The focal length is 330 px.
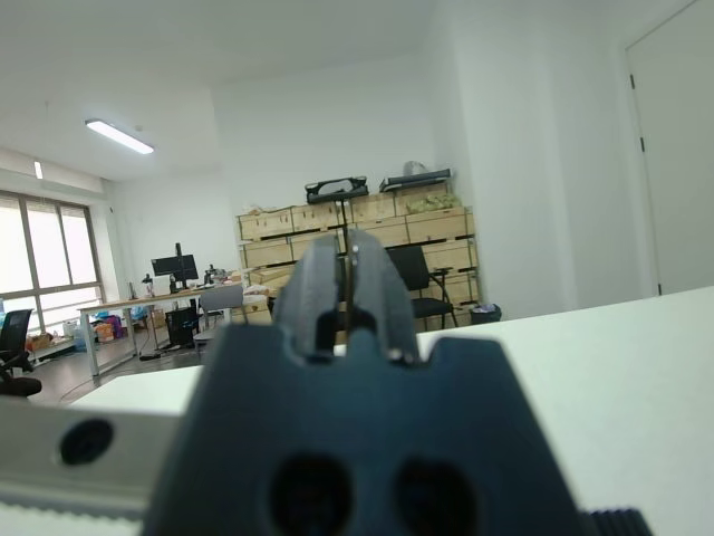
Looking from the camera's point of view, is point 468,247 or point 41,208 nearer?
point 468,247

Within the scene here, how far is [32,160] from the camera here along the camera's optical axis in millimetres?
4252

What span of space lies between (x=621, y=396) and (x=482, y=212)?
9.478 feet

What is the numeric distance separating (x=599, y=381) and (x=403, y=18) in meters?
3.635

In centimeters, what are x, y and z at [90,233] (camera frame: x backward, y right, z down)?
(-507.9, -386.9, -55.8)

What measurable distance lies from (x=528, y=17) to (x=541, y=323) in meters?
3.416

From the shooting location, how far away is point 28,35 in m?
2.441

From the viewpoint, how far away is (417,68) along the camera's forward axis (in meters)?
3.545

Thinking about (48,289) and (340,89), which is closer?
(340,89)

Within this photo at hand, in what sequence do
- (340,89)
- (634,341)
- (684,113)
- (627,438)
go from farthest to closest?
(340,89), (684,113), (634,341), (627,438)

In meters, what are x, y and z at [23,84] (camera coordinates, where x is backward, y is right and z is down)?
(-2.940, -2.951, -1.732)

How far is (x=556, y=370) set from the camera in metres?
0.436

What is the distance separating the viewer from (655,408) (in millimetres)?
313

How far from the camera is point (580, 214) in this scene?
2889 mm

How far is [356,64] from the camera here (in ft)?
11.698

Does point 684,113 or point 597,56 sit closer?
point 684,113

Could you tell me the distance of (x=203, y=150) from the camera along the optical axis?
472.7cm

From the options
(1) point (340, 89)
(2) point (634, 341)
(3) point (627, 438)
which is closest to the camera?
(3) point (627, 438)

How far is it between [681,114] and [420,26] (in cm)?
228.6

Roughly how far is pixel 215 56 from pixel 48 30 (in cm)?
129.3

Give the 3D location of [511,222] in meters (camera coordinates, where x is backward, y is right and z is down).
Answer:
(-2.961, 1.540, -0.425)

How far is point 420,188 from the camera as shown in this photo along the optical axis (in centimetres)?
348.7

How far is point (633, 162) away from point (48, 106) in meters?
5.591
